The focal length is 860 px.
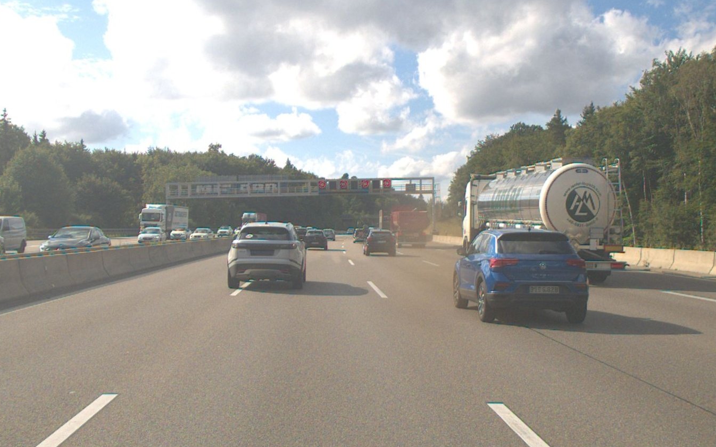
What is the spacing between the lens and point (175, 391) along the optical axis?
7958mm

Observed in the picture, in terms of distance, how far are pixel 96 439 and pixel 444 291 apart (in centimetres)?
1579

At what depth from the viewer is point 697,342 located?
11987 millimetres

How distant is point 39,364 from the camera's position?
9407mm

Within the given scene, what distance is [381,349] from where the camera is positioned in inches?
443

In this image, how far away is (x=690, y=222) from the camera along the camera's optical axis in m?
76.4

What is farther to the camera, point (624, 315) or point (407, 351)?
point (624, 315)

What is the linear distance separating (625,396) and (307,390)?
9.72 ft

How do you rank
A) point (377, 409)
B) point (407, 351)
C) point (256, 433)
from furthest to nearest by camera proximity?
point (407, 351) > point (377, 409) > point (256, 433)

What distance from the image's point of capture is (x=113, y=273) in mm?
25858

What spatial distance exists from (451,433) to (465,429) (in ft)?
0.61

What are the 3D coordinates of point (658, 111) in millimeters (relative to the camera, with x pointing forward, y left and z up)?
(80303, -27808, 9892)

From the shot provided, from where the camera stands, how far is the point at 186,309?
1592 centimetres

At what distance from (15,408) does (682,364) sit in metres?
7.24

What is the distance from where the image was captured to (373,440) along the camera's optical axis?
20.6 ft

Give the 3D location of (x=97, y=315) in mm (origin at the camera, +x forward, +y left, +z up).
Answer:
(14666, 4484, -1512)

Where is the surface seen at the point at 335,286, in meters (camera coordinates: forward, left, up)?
(22.84, 0.60, -1.59)

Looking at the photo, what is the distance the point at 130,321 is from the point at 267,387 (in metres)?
6.25

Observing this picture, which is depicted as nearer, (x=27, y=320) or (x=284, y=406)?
(x=284, y=406)

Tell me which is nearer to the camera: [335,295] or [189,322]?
[189,322]

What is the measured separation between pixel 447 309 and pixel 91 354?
810 centimetres

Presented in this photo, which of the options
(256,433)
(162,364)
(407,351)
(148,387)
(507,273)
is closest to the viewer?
(256,433)

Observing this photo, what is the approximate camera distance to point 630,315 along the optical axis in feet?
51.7
